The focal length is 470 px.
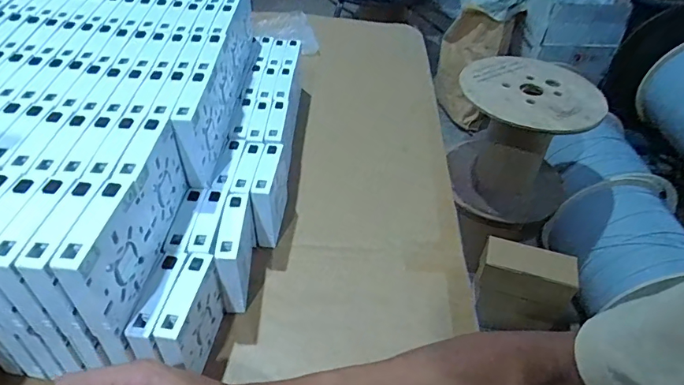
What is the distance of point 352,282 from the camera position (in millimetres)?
512

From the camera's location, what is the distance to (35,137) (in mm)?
394

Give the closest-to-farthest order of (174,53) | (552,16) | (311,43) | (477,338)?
(477,338)
(174,53)
(311,43)
(552,16)

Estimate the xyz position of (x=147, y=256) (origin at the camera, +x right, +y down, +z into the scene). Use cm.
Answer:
(-16.3, 5.3, 39.4)

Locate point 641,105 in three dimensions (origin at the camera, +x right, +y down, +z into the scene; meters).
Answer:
(1.030, -0.300, 1.616)

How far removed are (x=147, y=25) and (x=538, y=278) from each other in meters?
0.976

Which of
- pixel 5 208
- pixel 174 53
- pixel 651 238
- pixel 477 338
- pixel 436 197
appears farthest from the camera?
pixel 651 238

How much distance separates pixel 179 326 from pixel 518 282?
94.8 cm

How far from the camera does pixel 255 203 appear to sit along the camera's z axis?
492 millimetres

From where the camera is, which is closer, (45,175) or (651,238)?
(45,175)

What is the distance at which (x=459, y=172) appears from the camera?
135.4cm

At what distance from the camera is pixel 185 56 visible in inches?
19.96

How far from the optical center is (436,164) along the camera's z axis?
67.8cm

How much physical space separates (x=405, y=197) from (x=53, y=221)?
15.16 inches

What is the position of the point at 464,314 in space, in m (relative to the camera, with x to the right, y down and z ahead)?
(0.127, 0.126, 0.487)

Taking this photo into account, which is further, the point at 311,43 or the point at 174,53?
the point at 311,43

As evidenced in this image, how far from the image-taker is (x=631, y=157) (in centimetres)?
138.9

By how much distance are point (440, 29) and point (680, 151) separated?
1.448 meters

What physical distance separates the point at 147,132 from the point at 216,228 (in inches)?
4.18

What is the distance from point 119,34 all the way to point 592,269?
43.88 inches

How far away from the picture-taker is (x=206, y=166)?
1.575 ft

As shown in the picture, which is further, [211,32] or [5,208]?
[211,32]

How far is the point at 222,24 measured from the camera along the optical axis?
565 mm
